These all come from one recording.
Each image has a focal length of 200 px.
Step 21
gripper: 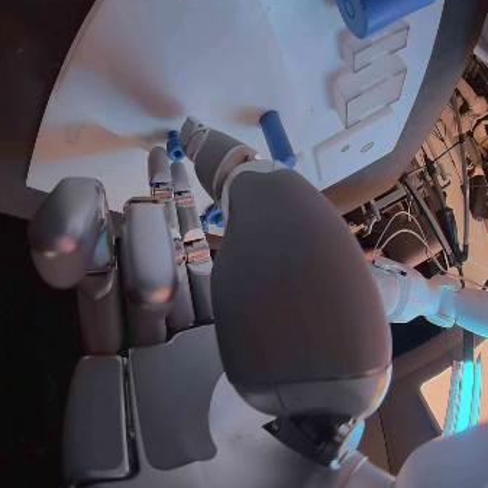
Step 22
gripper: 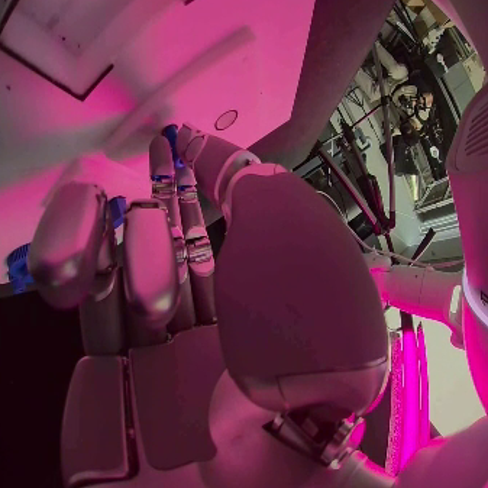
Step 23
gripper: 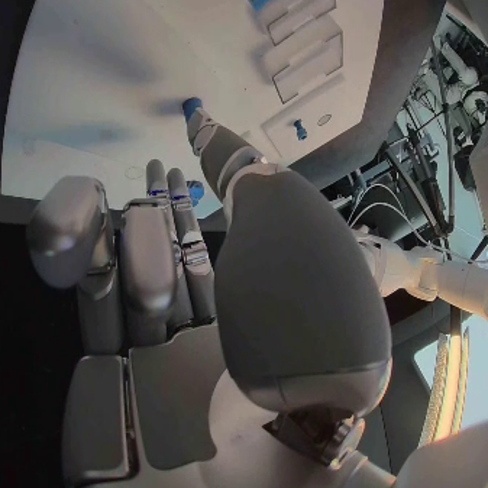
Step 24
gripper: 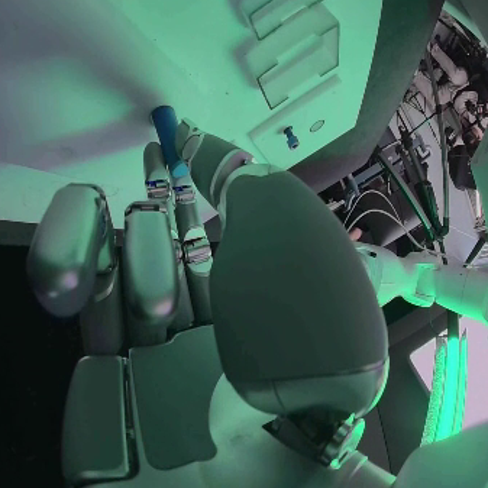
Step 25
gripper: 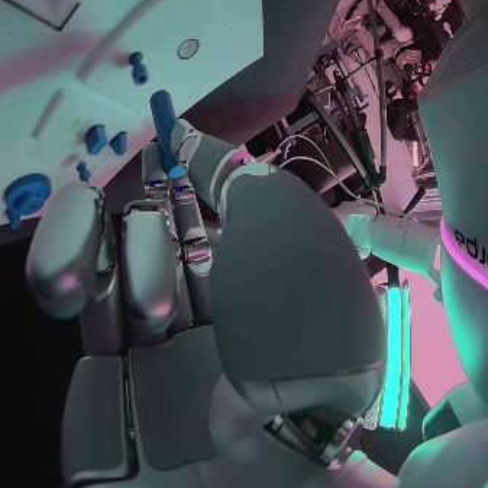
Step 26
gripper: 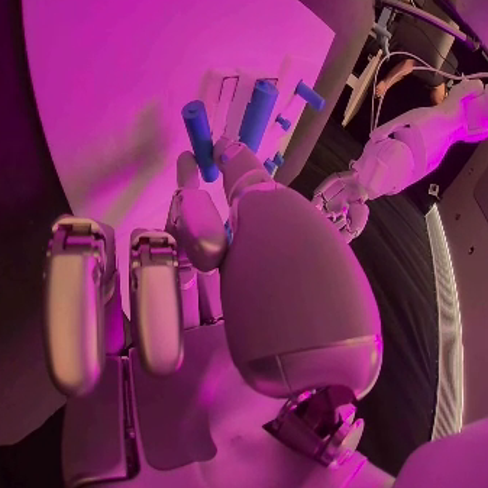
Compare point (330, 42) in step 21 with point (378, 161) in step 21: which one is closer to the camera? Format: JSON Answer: {"value": "point (330, 42) in step 21"}
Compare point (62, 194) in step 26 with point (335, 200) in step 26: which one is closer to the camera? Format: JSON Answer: {"value": "point (62, 194) in step 26"}
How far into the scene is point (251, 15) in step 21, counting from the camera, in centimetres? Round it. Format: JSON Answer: {"value_cm": 8}
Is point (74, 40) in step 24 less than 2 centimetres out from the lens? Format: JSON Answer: {"value": false}
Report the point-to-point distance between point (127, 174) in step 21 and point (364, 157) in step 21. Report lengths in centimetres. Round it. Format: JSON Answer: {"value_cm": 34}
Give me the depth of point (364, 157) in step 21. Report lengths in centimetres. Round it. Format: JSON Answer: {"value_cm": 28}
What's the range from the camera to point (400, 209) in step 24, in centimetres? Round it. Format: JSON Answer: {"value_cm": 124}
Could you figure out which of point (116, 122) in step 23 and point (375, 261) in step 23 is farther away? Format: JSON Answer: {"value": "point (375, 261) in step 23"}
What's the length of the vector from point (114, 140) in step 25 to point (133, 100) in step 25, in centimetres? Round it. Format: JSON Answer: {"value_cm": 5}
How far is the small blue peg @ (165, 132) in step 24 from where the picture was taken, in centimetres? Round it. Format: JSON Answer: {"value_cm": 11}
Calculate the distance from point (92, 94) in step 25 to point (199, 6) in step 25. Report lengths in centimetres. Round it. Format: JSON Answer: {"value_cm": 11}
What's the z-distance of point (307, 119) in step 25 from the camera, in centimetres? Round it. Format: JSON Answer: {"value_cm": 129}
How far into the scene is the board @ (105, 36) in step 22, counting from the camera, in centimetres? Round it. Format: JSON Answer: {"value_cm": 4}
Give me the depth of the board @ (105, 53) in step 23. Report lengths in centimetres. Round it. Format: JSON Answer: {"value_cm": 8}
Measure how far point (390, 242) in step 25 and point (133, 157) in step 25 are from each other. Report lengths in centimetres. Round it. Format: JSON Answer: {"value_cm": 55}
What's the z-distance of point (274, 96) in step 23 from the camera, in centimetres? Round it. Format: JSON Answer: {"value_cm": 18}
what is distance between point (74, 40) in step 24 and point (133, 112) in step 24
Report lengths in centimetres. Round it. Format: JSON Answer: {"value_cm": 6}
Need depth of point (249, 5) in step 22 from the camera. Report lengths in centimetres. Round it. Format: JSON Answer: {"value_cm": 7}
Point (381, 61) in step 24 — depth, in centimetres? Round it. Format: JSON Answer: {"value_cm": 16}
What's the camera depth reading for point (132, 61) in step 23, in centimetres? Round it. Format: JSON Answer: {"value_cm": 9}
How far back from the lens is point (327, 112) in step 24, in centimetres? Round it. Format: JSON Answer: {"value_cm": 21}
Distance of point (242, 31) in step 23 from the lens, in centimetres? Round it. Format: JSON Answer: {"value_cm": 10}
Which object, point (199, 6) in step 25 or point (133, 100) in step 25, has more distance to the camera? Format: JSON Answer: {"value": "point (133, 100) in step 25"}
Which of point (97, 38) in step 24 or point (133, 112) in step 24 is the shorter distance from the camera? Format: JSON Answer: {"value": "point (97, 38) in step 24"}
